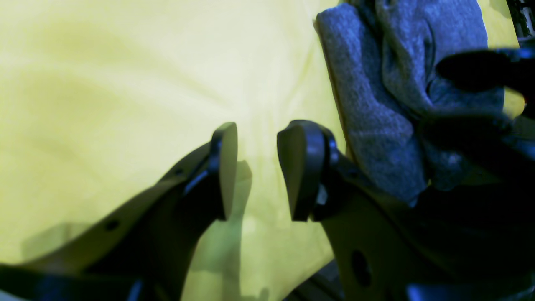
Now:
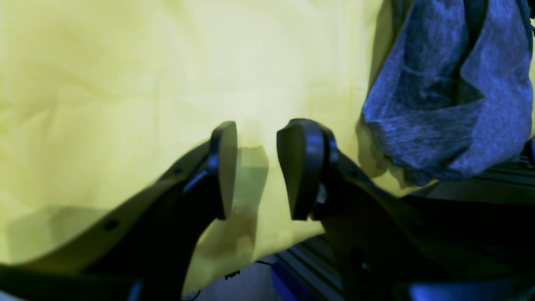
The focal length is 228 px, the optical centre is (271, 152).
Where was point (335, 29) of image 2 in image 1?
[242, 124]
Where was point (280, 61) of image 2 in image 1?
hidden
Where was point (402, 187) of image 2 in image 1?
hidden
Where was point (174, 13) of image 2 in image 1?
[59, 171]
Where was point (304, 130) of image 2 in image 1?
on the gripper
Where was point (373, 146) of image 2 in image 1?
hidden
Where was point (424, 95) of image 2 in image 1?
hidden
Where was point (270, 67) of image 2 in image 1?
hidden
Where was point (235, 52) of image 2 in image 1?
[134, 184]
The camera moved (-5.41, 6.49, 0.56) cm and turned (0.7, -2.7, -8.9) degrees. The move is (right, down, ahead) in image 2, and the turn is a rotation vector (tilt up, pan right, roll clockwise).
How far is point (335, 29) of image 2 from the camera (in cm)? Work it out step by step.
Same point in image 1: (242, 124)
Lens distortion: small
Without the rotation = (242, 124) rotated by (-0.7, 2.7, 8.9) degrees = (257, 124)
Parallax in y = 124 - 29 = 95 px
Pixels from centre = 124 - 152 = -28 px
Depth = (focal length × move down - pixels from centre × move ahead) / parallax = (228 × 6.49 - (-28) × 0.56) / 95 = (1479.72 - (-15.68)) / 95 = 1495.4 / 95 = 15.7 cm
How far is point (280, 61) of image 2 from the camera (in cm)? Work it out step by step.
Same point in image 1: hidden, so can't triangulate
Estimated depth ≈ 14.0 cm
